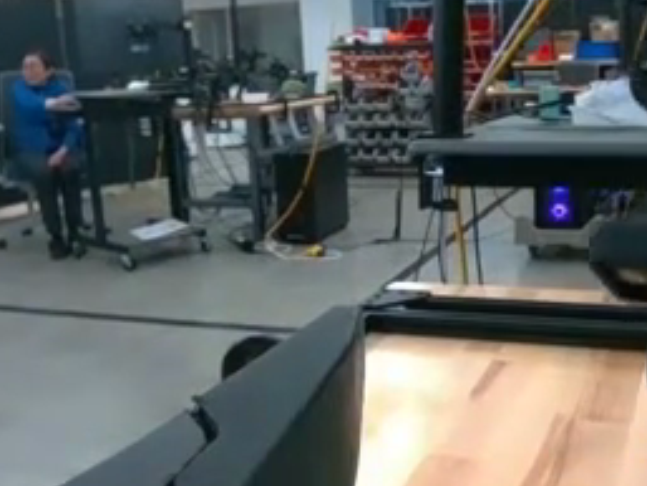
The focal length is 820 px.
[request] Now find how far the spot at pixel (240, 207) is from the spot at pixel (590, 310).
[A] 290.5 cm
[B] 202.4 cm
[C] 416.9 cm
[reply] [C]
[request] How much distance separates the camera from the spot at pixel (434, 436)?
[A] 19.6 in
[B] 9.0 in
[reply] [A]
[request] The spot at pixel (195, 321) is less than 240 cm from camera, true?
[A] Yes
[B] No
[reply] [B]
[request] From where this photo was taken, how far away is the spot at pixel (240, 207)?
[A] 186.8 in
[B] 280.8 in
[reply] [A]
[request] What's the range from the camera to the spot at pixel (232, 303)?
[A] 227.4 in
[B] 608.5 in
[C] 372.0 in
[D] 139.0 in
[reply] [D]
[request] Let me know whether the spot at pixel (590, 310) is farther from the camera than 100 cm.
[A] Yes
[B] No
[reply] [B]
